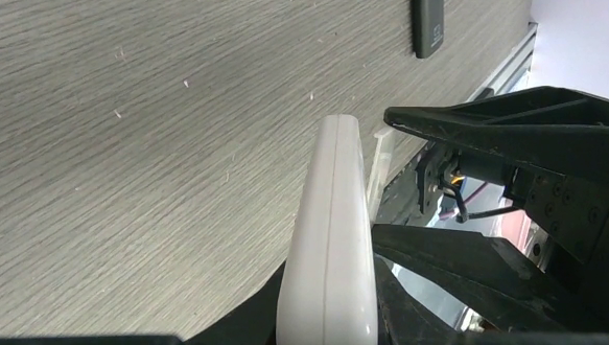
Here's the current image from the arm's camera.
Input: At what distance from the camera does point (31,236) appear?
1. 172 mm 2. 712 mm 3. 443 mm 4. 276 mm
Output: 1
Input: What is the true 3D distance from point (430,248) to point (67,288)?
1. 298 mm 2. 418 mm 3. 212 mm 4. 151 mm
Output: 4
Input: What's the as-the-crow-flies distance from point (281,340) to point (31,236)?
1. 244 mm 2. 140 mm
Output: 2
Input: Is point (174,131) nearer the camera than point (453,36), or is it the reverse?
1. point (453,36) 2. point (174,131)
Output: 2
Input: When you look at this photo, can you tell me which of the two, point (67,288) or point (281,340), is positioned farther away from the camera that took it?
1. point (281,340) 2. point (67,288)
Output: 2
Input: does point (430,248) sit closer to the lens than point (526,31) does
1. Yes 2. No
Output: 1
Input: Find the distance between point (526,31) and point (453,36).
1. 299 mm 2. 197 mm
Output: 1
